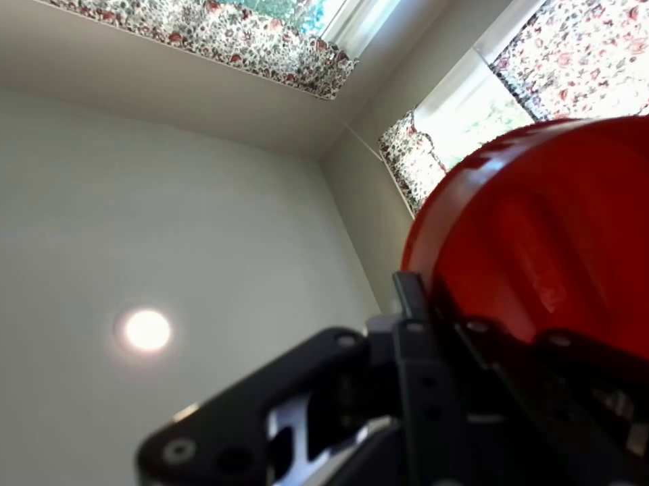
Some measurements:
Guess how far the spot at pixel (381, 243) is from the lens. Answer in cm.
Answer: The depth is 242.1 cm.
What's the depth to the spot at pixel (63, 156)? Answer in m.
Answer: Approximately 1.845 m.
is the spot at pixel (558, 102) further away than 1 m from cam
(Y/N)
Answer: Y.
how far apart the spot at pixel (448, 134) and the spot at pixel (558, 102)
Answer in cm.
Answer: Roughly 50.9 cm.
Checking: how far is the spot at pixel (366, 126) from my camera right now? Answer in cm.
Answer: Around 256.5 cm.
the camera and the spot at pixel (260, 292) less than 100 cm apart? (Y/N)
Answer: N.
